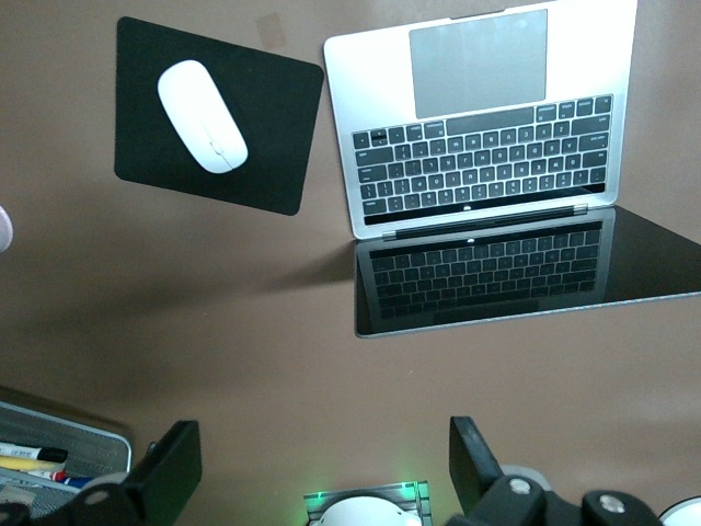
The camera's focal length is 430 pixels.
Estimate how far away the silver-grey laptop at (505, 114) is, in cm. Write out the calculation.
True size ≈ 30.2 cm
Opposite edges: (339, 141), (627, 96)
Size in the image = √((627 − 339)² + (141 − 96)²) = 291 px
Distance = focal length × true size ÷ size in the image = 430 × 30.2 ÷ 291 = 44.6 cm
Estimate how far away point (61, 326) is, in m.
0.545
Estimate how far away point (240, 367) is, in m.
0.571
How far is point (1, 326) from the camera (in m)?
0.544
